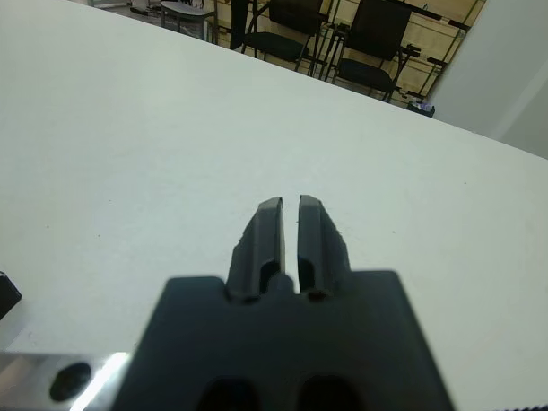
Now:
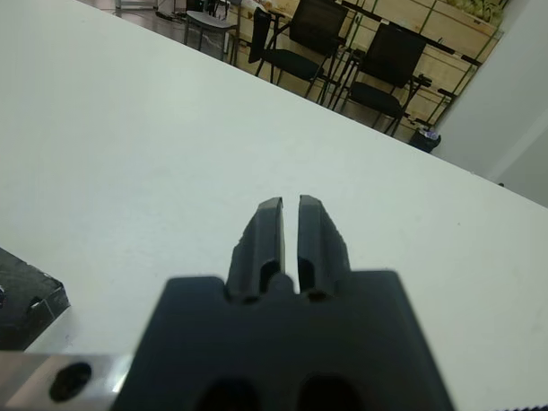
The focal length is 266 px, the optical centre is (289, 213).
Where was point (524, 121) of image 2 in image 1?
[517, 83]
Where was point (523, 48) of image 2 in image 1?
[510, 8]
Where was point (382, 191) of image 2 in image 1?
[387, 159]
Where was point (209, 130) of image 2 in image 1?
[198, 112]
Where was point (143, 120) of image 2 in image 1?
[126, 107]
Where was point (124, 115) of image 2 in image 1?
[106, 103]
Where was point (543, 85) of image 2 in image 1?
[534, 44]
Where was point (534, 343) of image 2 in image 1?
out of view
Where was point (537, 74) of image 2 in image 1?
[527, 33]
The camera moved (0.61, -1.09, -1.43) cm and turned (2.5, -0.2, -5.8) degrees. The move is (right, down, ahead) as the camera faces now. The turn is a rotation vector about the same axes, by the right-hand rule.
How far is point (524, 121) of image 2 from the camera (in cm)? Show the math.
Same point in image 1: (517, 83)
Lens distortion: small
With the camera's turn undone = (517, 83) rotated by (-2.5, 0.2, 5.8) degrees = (526, 120)
Shift in x = 526 - 524 = 2 px, too small to triangulate
Depth ~ 185.6 cm
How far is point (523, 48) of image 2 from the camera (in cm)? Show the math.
Same point in image 1: (510, 8)
Lens distortion: too large to triangulate
Depth ~ 172.1 cm
